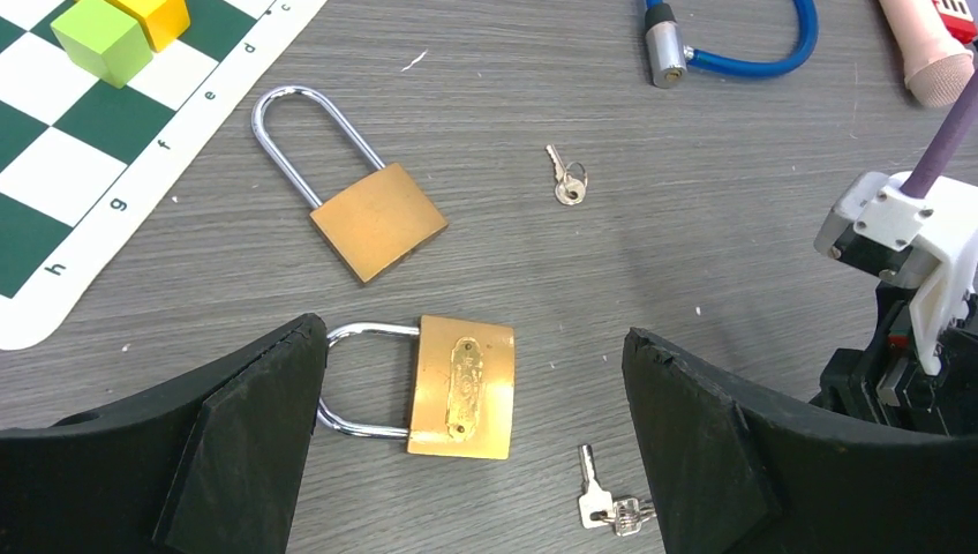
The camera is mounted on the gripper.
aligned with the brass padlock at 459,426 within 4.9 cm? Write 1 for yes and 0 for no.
0
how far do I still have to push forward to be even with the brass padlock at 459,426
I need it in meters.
About 0.015 m, forward only.
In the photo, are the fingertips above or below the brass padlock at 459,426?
In the photo, the fingertips are above the brass padlock at 459,426.
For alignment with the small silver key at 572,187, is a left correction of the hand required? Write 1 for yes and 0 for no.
0
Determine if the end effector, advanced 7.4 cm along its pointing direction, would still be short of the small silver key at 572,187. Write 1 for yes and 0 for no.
1
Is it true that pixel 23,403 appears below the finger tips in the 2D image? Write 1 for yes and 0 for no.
1.
